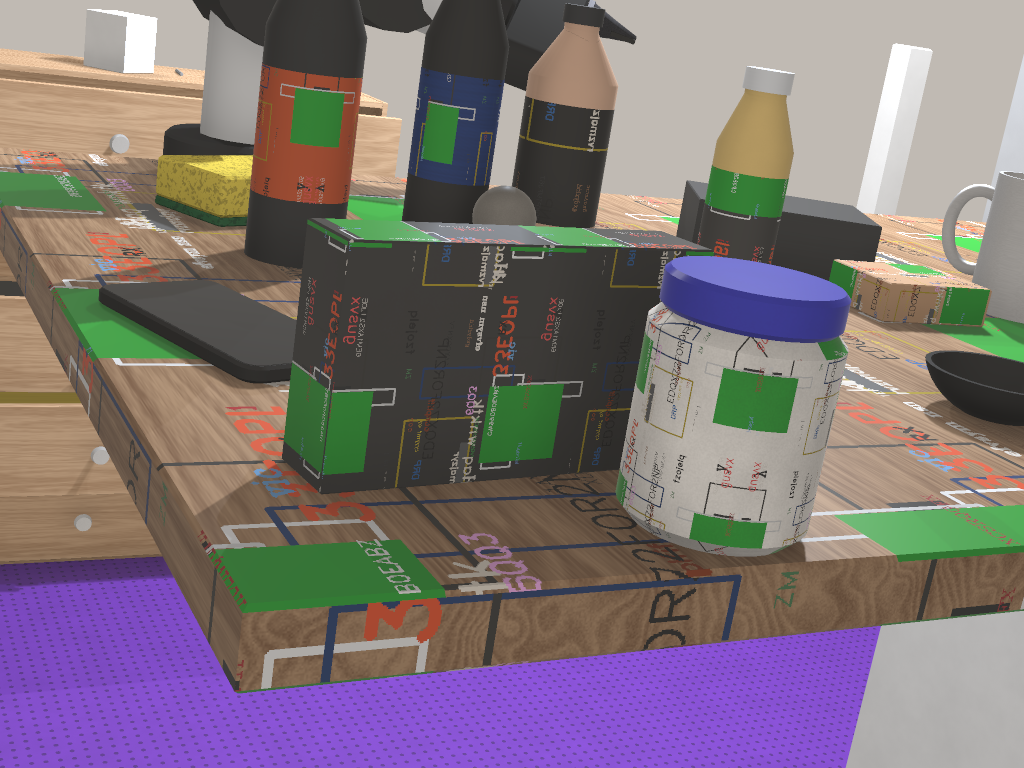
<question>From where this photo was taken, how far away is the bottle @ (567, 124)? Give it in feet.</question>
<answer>3.3 feet</answer>
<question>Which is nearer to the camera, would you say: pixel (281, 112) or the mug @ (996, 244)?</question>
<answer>pixel (281, 112)</answer>
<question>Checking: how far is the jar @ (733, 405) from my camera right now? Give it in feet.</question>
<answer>1.6 feet</answer>
